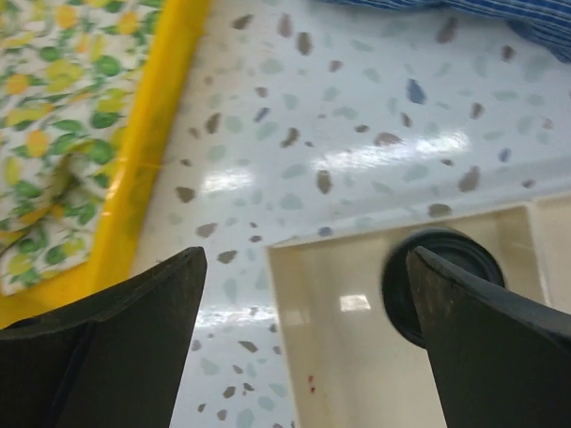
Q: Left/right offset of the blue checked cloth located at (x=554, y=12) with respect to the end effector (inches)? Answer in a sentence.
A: The side offset from the fingertips to the blue checked cloth located at (x=554, y=12) works out to 6.0 inches to the right.
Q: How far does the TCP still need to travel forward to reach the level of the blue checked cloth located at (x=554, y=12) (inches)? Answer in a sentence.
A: In the gripper's forward direction, the gap from the tips to the blue checked cloth located at (x=554, y=12) measures 6.0 inches.
